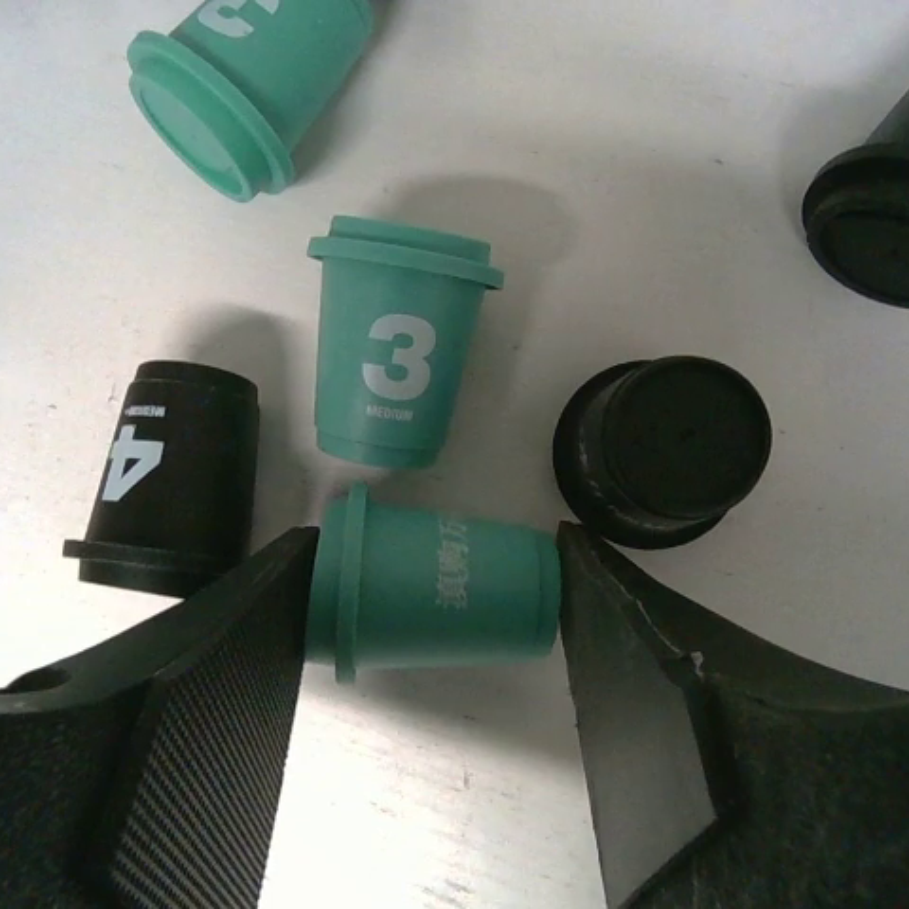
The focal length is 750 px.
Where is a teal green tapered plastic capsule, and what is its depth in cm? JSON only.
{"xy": [231, 89], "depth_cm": 12.9}
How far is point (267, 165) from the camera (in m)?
0.141
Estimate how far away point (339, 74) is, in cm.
14.7
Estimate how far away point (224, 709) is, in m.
0.091
